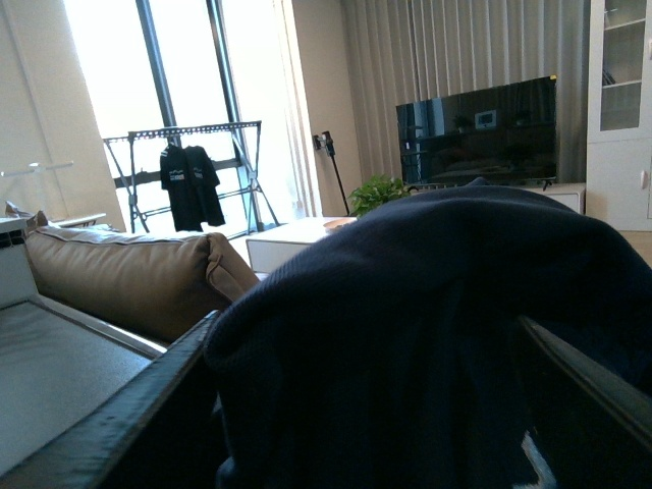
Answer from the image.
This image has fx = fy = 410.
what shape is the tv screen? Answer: The TV screen is a flat rectangle.
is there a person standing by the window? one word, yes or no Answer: No
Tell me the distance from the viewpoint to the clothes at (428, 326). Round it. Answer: Roughly 10 centimetres.
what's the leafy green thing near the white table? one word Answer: Plant
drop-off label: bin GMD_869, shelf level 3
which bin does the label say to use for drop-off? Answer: bin GMD_869
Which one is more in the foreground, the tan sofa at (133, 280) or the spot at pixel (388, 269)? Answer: Going with the spot at pixel (388, 269).
